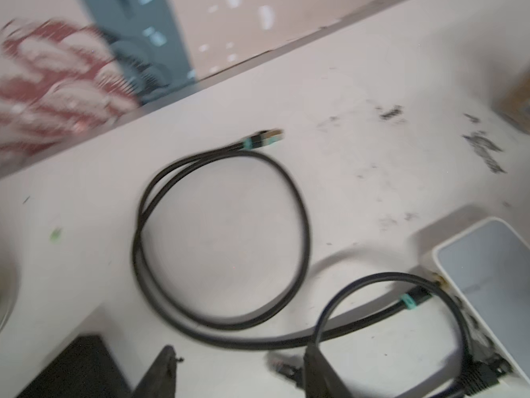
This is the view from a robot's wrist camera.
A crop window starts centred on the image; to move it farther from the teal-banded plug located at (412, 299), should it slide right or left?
Left
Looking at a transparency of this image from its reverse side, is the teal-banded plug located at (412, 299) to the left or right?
Left
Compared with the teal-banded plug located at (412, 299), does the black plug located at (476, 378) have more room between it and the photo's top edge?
Yes
